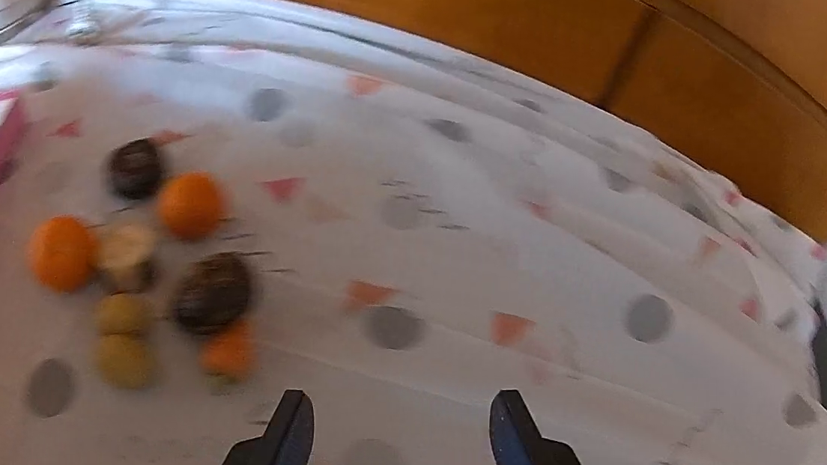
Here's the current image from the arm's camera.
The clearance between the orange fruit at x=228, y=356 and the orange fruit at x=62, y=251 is 8cm.
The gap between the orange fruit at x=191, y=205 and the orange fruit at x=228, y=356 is 6cm.
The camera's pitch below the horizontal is 46°.
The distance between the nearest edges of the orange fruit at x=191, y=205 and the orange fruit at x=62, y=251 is 4cm.
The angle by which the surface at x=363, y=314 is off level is 0°.
